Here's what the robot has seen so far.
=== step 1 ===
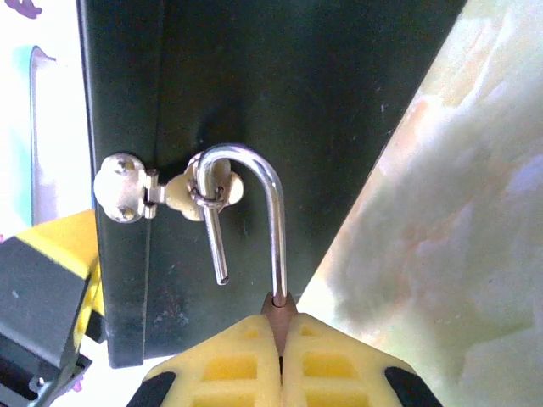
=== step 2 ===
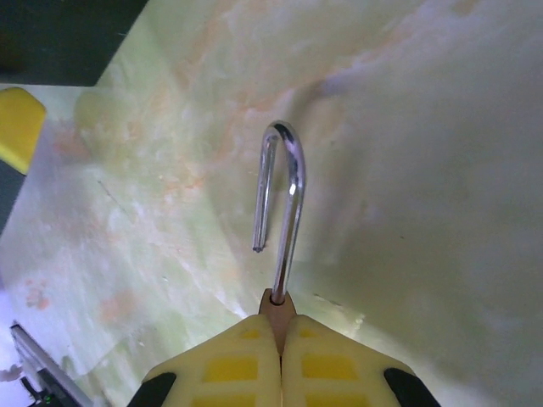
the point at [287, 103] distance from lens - 0.099 metres
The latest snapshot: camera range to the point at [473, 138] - 0.070 metres
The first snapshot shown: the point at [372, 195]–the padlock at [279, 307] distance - 0.049 metres
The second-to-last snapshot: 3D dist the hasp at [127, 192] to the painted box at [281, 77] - 0.047 metres
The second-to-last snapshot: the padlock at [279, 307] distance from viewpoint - 0.100 metres
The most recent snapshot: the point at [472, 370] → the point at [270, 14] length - 0.110 metres
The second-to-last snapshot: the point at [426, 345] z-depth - 0.092 metres
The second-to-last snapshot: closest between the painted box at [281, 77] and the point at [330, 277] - the painted box at [281, 77]
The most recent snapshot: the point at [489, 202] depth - 0.070 metres
